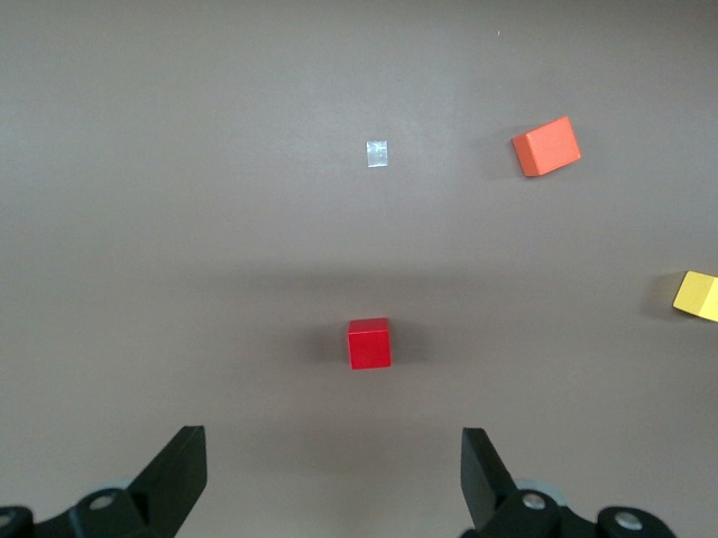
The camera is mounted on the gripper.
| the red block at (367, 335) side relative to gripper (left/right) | right |
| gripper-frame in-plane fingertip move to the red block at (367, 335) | right: 0.6 inches, then down: 1.7 inches |
